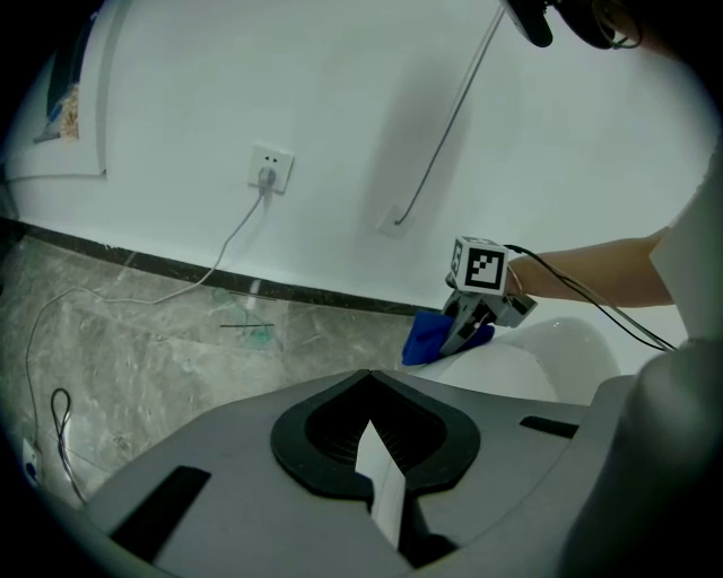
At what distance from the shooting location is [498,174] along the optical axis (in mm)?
373

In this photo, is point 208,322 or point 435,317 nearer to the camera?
point 435,317

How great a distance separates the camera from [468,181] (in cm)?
38.9

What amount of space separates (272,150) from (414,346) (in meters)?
0.469

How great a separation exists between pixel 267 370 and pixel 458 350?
489mm

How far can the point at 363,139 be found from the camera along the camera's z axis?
11.50 inches

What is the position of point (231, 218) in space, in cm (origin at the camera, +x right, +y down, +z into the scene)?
(-33.7, -17.4, 34.8)

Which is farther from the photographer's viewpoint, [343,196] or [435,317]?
[343,196]

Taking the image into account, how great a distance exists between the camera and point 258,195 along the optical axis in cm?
33.1

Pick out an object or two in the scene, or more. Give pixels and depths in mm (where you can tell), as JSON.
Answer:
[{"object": "socket", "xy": [269, 171], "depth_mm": 298}, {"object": "cloth", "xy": [428, 338], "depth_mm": 271}, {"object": "toilet", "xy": [554, 362]}]

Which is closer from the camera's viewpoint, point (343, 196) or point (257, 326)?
point (343, 196)

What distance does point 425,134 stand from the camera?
0.294 meters

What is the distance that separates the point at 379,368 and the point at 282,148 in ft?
2.353

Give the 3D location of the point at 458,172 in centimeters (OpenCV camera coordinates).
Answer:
(24.5, -30.5, 36.7)

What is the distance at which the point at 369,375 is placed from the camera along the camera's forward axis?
10.0 centimetres

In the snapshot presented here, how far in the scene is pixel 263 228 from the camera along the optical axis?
39.5 cm

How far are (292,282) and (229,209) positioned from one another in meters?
0.289

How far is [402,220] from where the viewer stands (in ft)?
1.518
